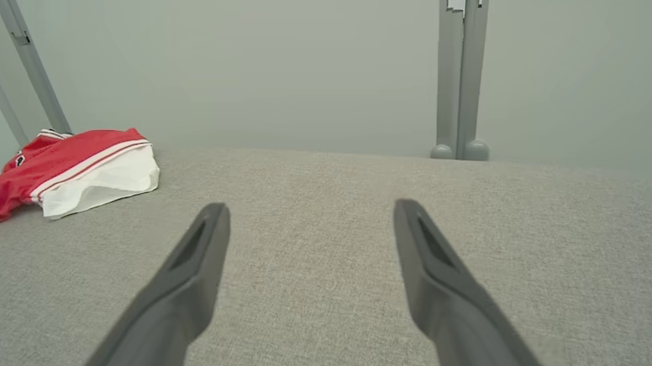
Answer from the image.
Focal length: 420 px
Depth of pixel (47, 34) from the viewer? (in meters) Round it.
0.90m

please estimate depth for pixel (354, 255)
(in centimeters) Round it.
31cm

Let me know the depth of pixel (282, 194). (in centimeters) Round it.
40cm

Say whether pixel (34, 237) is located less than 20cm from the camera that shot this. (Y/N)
N

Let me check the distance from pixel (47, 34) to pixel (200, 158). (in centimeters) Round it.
70cm

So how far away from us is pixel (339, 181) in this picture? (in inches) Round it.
17in

